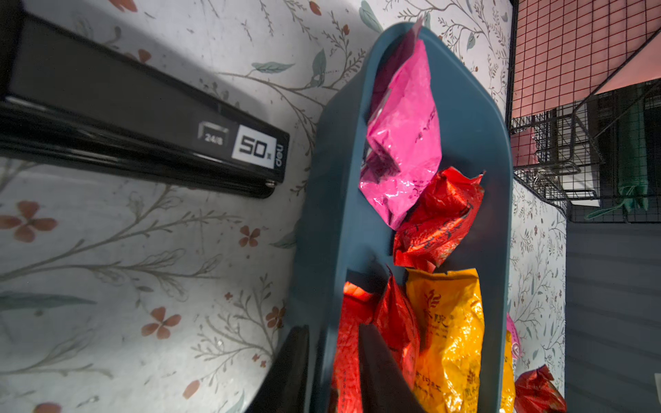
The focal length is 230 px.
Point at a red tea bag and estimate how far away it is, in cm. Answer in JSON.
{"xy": [428, 237], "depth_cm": 17.4}
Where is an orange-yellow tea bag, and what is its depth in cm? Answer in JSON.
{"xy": [444, 296], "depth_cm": 16.6}
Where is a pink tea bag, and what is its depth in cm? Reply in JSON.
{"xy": [402, 159], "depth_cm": 12.2}
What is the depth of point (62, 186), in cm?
9.3
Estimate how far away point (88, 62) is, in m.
0.065
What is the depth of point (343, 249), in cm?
9.2
